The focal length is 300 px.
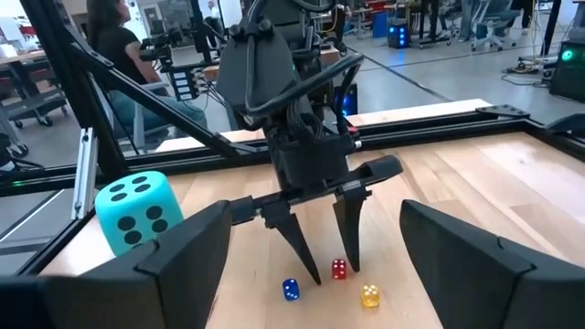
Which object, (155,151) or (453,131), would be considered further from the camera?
(155,151)

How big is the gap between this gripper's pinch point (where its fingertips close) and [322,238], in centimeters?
24.4

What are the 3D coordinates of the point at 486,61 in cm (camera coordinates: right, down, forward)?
(268.7, -138.8, 405.0)

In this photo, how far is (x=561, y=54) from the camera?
269.1cm

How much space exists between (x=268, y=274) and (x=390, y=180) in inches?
8.91

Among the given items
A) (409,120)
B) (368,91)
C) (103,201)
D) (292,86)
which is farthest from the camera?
(368,91)

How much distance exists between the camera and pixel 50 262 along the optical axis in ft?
1.214

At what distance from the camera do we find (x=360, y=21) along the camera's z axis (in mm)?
5595

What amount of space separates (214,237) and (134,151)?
59.0 cm

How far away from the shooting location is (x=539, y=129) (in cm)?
46.8

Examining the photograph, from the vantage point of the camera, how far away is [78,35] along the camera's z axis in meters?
0.446

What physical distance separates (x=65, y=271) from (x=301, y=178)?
0.318 meters

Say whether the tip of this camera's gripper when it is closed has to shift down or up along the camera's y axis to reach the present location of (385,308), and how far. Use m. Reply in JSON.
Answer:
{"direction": "down", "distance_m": 0.106}

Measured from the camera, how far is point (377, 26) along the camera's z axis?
5523 mm

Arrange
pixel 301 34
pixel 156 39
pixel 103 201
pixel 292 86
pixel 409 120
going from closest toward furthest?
pixel 292 86
pixel 301 34
pixel 103 201
pixel 409 120
pixel 156 39

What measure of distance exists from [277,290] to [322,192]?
0.351 feet

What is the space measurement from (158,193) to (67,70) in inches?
11.41

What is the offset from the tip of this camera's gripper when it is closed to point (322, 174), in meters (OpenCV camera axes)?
(0.015, -0.009, 0.134)

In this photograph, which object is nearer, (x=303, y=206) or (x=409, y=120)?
(x=303, y=206)

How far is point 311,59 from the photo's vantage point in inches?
8.95

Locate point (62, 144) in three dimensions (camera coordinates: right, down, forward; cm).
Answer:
(-241.2, -18.9, 311.4)

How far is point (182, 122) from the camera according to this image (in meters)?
0.495

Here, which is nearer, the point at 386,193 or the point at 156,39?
the point at 386,193

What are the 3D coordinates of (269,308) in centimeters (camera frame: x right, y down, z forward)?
(-2.0, 13.2, 26.9)

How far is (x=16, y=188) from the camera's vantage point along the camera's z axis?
559mm

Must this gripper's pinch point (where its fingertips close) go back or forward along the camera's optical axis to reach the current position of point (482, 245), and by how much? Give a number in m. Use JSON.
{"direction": "back", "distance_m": 0.038}

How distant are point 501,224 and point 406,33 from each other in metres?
5.705
